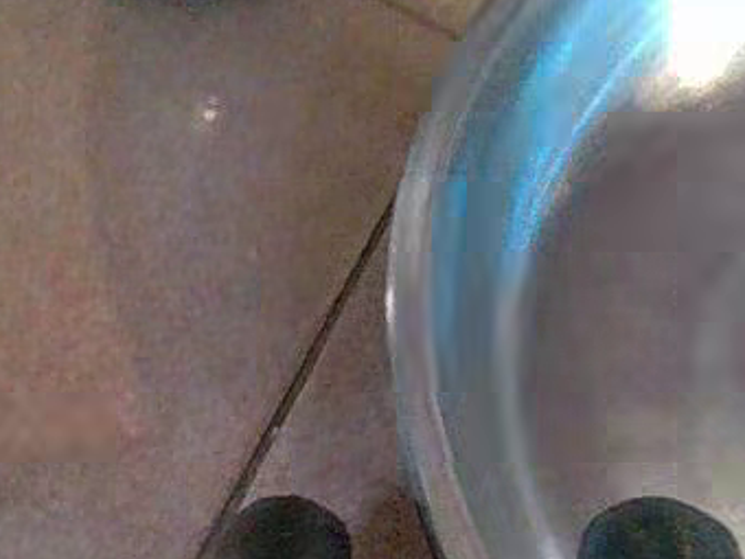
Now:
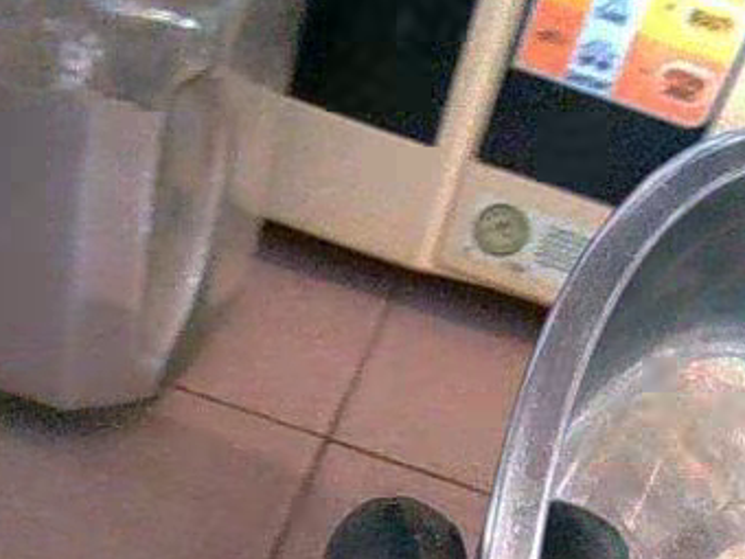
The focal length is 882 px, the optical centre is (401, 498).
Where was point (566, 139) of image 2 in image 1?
out of view
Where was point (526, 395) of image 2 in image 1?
moved
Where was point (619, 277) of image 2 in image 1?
moved
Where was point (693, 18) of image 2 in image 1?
out of view
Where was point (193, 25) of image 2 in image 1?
out of view
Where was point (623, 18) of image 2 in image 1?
out of view
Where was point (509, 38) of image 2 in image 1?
out of view
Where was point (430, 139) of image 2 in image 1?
out of view
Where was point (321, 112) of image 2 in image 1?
out of view
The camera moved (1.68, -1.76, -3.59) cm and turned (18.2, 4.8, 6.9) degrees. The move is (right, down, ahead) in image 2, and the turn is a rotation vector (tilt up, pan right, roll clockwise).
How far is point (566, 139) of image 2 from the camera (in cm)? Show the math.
Same point in image 1: out of view, so can't triangulate
Depth ≈ 29.4 cm
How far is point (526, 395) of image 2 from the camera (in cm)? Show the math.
Same point in image 1: it moved, so can't triangulate
Depth ≈ 8.2 cm
